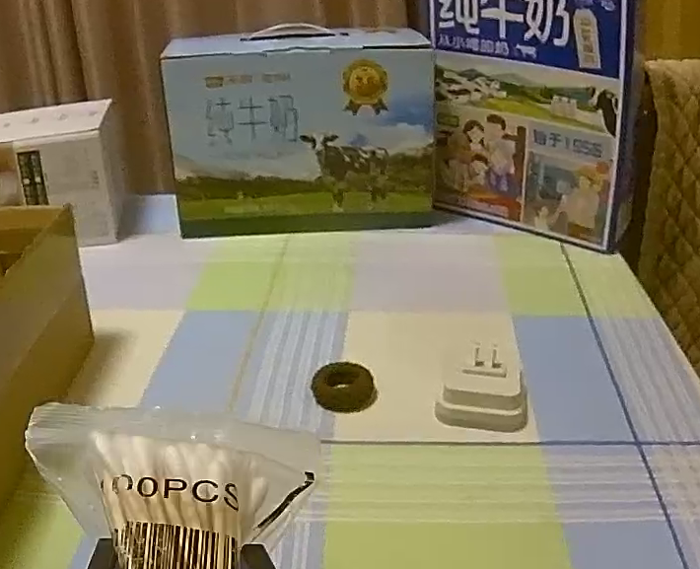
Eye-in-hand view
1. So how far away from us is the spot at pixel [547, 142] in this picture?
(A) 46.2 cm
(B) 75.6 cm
(B) 75.6 cm
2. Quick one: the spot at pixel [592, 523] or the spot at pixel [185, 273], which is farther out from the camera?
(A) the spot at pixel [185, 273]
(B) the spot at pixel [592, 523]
(A) the spot at pixel [185, 273]
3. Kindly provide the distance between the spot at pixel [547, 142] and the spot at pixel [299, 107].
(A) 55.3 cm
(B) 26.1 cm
(B) 26.1 cm
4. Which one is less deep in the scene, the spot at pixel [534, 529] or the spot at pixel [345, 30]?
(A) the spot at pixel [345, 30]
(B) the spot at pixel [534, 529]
(B) the spot at pixel [534, 529]
